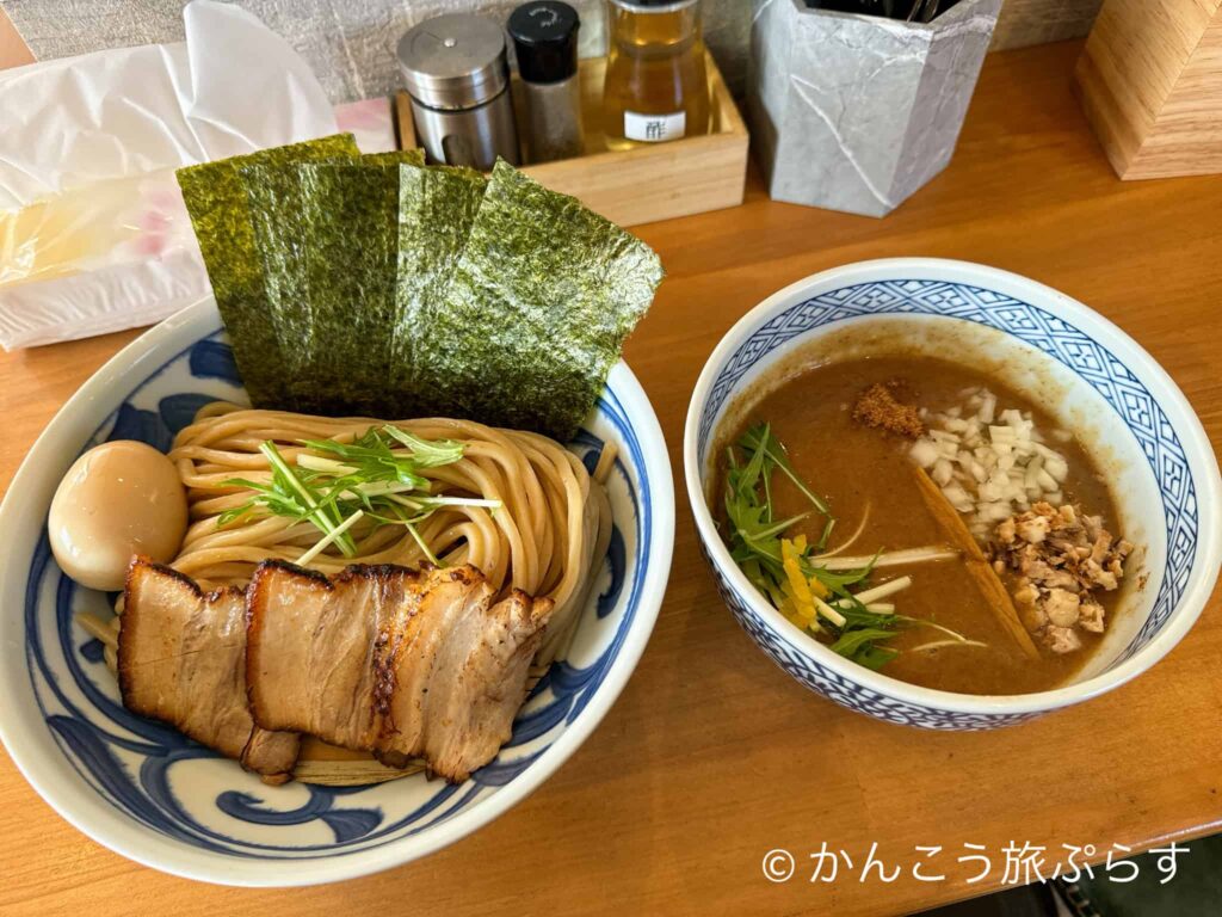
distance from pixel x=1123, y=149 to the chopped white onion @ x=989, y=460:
20.8 cm.
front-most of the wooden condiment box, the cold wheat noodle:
The cold wheat noodle.
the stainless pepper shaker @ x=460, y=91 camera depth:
51.5 cm.
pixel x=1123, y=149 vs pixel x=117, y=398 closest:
Pixel x=117, y=398.
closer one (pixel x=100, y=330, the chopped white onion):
The chopped white onion.
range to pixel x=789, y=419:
48.5 cm.
